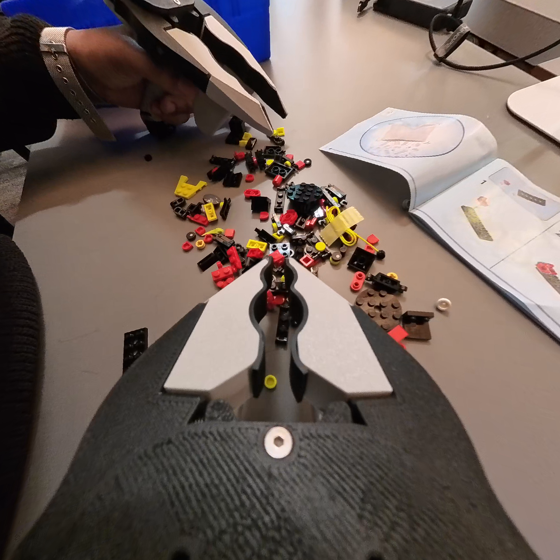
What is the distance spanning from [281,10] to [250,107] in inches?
15.01

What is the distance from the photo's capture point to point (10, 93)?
218mm

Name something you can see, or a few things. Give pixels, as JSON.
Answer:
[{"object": "small red brick", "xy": [277, 257]}]

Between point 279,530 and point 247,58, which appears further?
point 247,58

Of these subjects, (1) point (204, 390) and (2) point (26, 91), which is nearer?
(1) point (204, 390)

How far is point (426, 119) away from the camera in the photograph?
0.226m

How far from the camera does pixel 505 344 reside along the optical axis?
0.487 ft

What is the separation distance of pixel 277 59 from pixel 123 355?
42.0 cm

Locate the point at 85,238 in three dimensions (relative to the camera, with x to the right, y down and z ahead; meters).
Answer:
(-0.184, -0.039, 0.222)

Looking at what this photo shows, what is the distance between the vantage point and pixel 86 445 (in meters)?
0.052

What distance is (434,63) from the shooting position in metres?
0.294

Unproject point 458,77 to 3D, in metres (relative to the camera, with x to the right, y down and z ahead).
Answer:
(0.210, -0.238, 0.276)

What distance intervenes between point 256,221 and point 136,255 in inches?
4.35

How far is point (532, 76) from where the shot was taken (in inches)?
10.34

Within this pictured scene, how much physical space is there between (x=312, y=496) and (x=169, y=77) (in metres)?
0.293

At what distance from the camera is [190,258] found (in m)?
0.201

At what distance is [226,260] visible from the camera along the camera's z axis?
195mm

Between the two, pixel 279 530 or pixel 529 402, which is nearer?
pixel 279 530
